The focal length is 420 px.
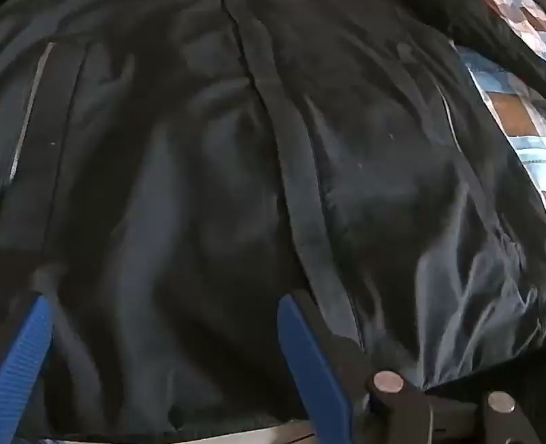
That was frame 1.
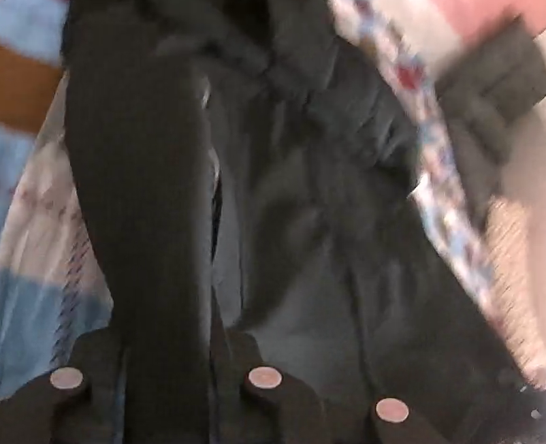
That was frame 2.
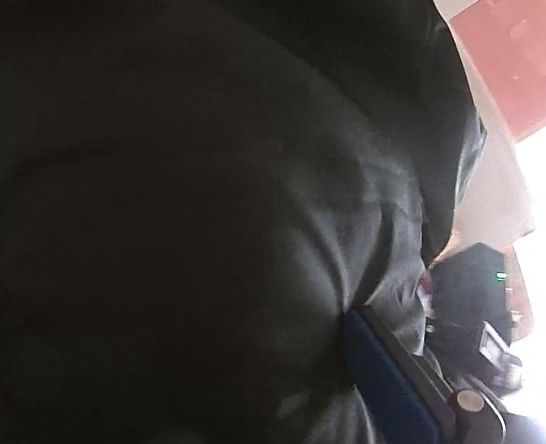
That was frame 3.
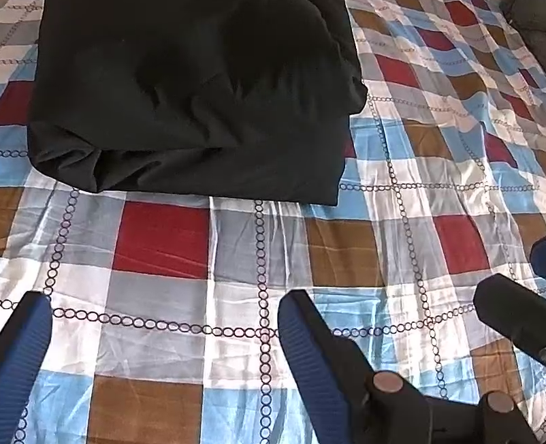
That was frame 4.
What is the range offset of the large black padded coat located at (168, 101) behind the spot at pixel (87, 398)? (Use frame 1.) 8.2 cm.
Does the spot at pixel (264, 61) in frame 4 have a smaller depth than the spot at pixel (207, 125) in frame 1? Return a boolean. False
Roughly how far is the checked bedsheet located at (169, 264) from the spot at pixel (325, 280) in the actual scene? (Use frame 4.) 13.1 cm.
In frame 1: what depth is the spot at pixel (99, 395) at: 17.7 cm.
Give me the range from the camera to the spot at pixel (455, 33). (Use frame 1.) 43.7 cm.
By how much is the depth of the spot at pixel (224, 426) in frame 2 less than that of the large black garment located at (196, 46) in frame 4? 21.7 cm.
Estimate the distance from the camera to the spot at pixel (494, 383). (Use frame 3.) 25.4 cm.
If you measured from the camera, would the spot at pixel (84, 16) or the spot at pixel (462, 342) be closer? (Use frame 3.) The spot at pixel (84, 16).
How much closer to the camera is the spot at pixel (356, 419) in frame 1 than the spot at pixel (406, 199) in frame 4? 34.9 cm.
